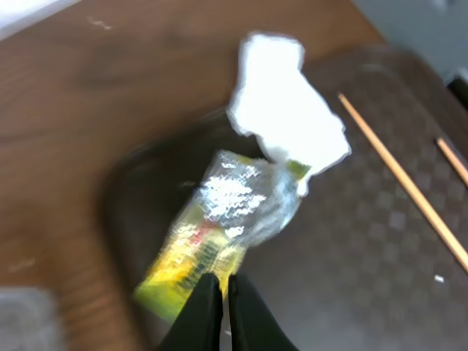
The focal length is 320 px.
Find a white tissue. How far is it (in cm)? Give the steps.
Position in the image: (279, 111)
Opposite edges: (244, 41), (313, 173)
Apparent size = sqrt((313 - 244)**2 + (173 - 41)**2) = 149 px
Real size ~ 12.3 cm
Distance from the camera = focal length * real size / apparent size = 320 * 12.3 / 149 = 26.4 cm
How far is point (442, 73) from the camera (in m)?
0.254
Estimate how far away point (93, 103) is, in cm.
29.2
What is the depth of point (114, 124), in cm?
28.4
